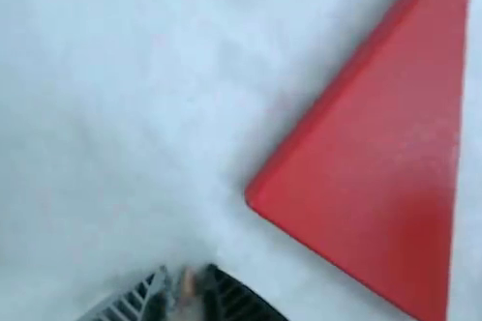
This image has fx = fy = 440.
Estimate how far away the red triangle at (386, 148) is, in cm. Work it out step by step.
True span ~ 4.1 cm
Edge pixels: (284, 141), (458, 154)
Span in pixels = sqrt((458 - 284)**2 + (154 - 141)**2) = 174 px
Distance = focal length * true span / span in pixels = 440 * 4.1 / 174 = 10.4 cm
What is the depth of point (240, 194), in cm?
11.4
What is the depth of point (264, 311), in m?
0.105
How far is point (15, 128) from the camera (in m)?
0.107
